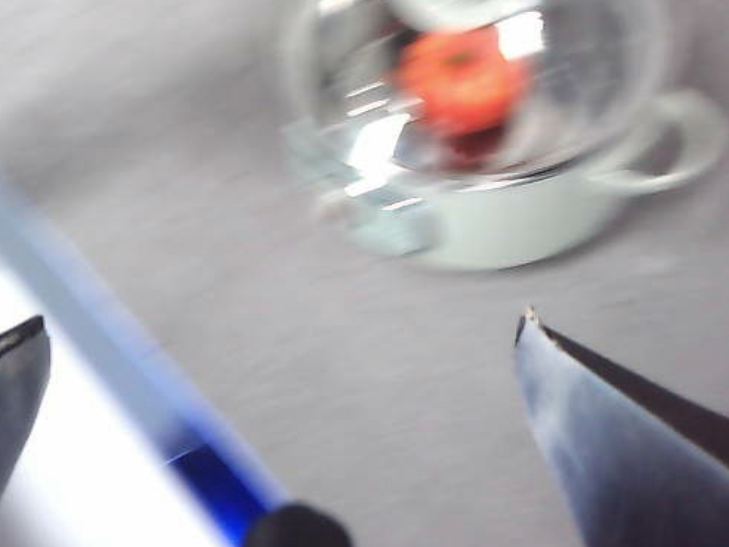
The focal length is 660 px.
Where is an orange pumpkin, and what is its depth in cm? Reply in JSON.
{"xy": [469, 87], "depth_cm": 43.7}
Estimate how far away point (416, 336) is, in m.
0.472
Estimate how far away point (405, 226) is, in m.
0.413
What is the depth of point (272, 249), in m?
0.529
